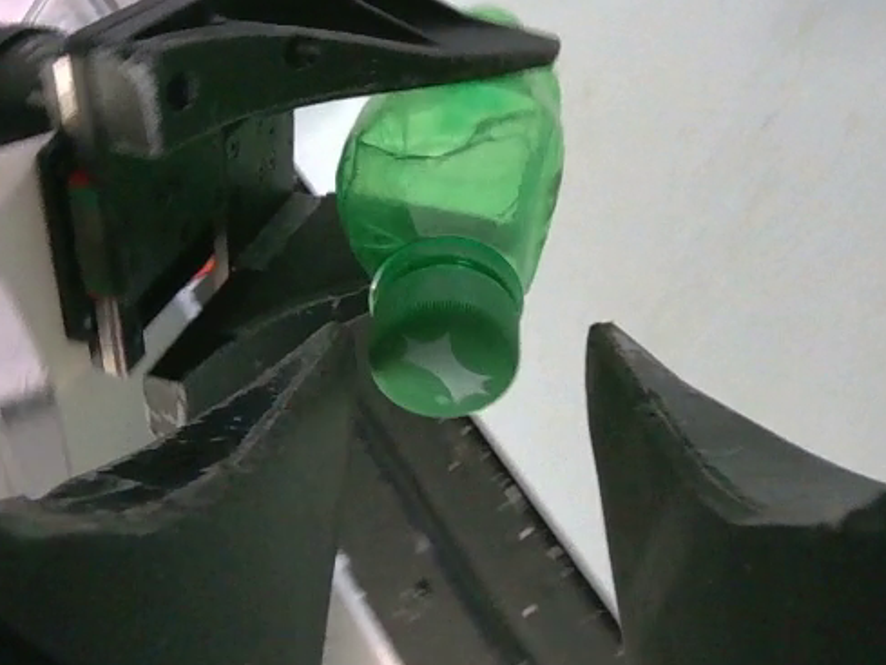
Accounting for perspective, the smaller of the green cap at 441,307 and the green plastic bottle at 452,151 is the green cap.
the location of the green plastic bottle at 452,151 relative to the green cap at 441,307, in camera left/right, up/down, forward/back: 0.0 in right, 1.3 in up and 1.6 in forward
